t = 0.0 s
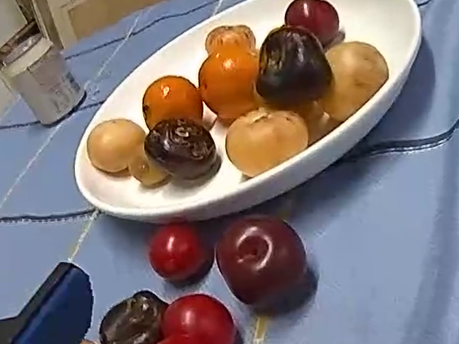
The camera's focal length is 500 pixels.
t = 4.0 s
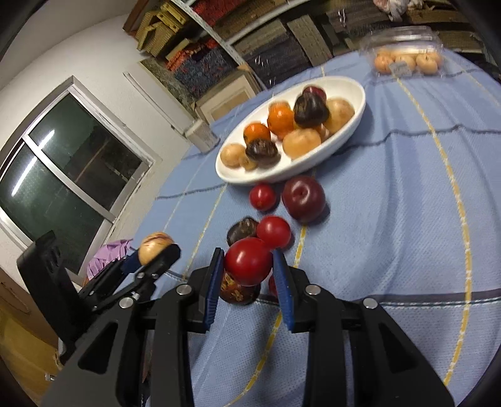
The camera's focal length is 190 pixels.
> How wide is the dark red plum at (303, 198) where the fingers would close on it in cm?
3.7 cm
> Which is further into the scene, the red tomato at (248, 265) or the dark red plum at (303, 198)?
The dark red plum
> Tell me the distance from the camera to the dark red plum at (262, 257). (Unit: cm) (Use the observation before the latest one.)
20.2 cm
